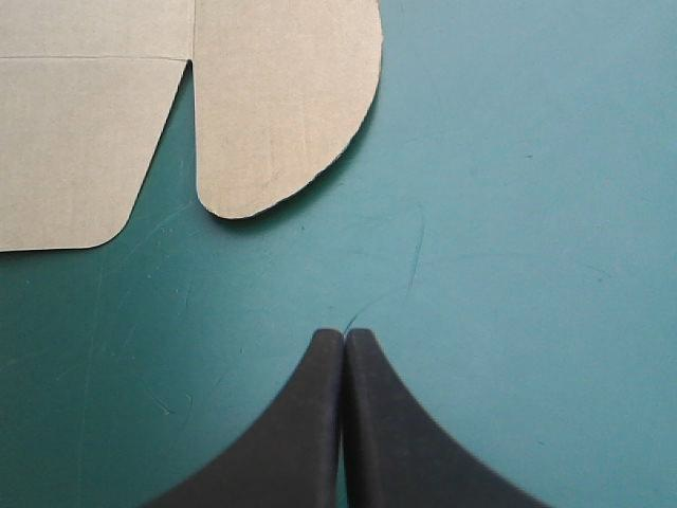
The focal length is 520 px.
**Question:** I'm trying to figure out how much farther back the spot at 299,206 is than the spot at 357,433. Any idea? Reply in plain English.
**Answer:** About 0.162 m.

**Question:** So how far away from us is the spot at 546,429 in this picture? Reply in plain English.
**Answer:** I'd estimate 0.210 m.

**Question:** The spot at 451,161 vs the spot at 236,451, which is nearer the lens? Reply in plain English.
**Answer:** The spot at 236,451, by the look of it.

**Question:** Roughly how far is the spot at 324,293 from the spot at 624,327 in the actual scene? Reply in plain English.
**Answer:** Roughly 0.128 m.

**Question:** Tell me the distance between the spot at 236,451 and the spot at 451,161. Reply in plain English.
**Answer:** approx 0.202 m

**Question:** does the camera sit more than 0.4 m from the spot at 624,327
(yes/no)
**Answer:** No

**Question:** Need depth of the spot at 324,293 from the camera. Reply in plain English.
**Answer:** The depth is 0.231 m.

